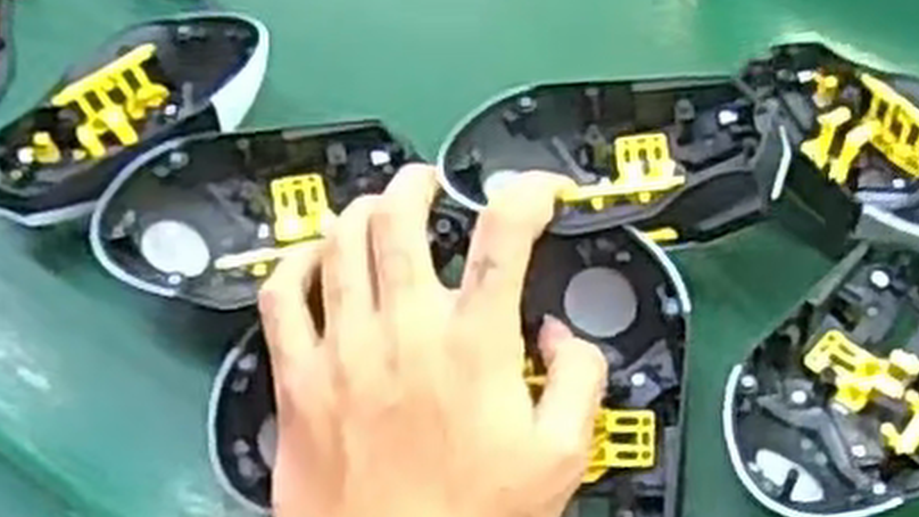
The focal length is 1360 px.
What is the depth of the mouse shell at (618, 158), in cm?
49.6
